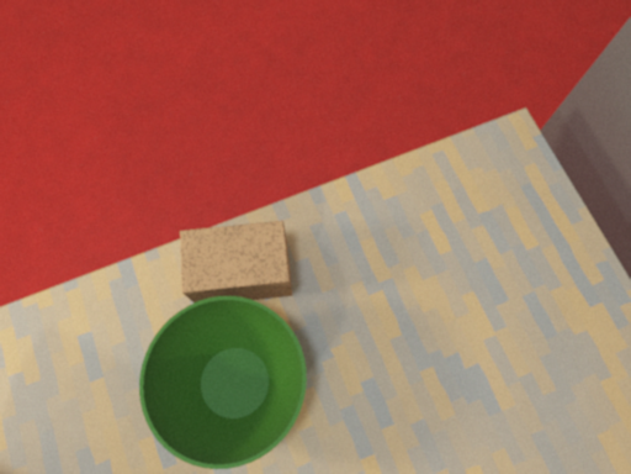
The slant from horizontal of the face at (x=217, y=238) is 0°.
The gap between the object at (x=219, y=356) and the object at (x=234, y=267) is 11 millimetres.
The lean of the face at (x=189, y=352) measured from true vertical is 32°.
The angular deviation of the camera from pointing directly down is 18°.
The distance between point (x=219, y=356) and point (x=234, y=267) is 100 millimetres.
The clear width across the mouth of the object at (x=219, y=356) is 139 millimetres.
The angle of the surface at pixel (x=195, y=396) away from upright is 36°.
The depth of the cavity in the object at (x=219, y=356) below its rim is 70 millimetres.
